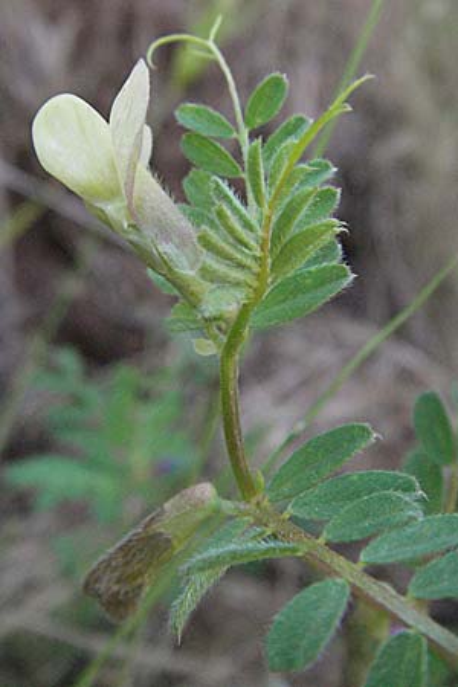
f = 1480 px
From where the picture was taken, the pale yellow flower is about 6.8 inches away.
From where the picture was taken, the green stem @ (234, 405) is about 6.7 inches away.
From where the picture was taken, the green leaflet @ (350, 492) is about 7.0 inches away.
From where the picture was taken, the flower petal @ (130, 125) is about 6.6 inches away.
From where the picture was taken, the spot at (216, 154) is about 7.9 inches away.
From where the picture was taken, the spot at (196, 132) is about 7.9 inches away.
In camera coordinates, the spot at (312, 238) has a depth of 6.5 inches.
The distance between the lens and the spot at (321, 232) is 6.5 inches.
